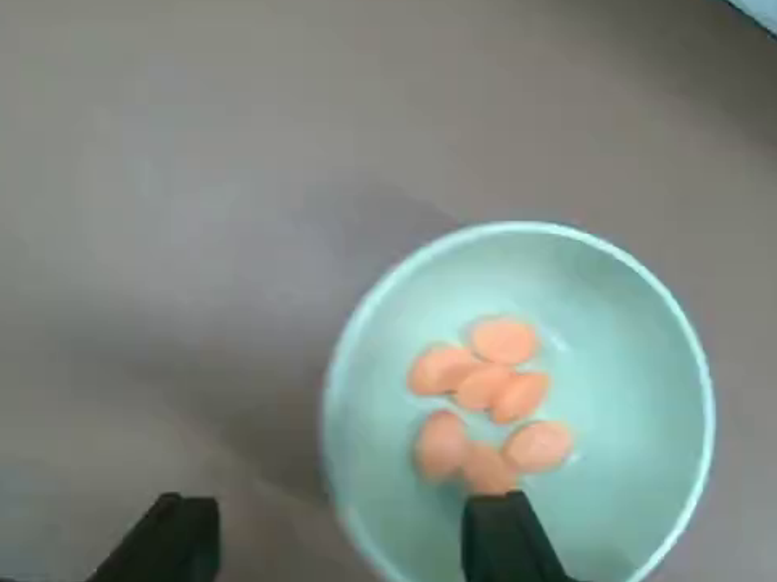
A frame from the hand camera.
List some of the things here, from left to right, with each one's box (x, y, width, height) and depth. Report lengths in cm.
1. orange oval piece: [408, 345, 72, 50], 22.6 cm
2. orange oval piece: [414, 411, 55, 71], 22.5 cm
3. orange oval piece: [455, 363, 59, 48], 22.8 cm
4. orange oval piece: [463, 443, 56, 52], 22.6 cm
5. orange oval piece: [471, 318, 67, 46], 22.9 cm
6. orange oval piece: [490, 371, 61, 53], 22.9 cm
7. orange oval piece: [503, 421, 71, 53], 22.9 cm

